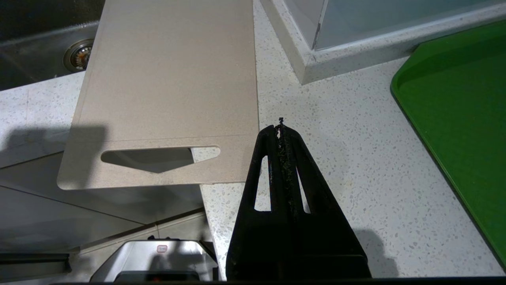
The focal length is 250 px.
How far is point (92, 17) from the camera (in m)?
0.69
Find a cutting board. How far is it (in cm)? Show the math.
Pixel: (170, 79)
Endpoints: (79, 95), (256, 95)
Apparent size = 256 - 79 = 177 px
Physical size ≈ 25.2 cm
Depth = focal length * physical size / apparent size = 250 * 25.2 / 177 = 35.6 cm
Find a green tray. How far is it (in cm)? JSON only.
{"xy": [458, 119], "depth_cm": 31.9}
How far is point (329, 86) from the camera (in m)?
0.35
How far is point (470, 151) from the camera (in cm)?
29.9
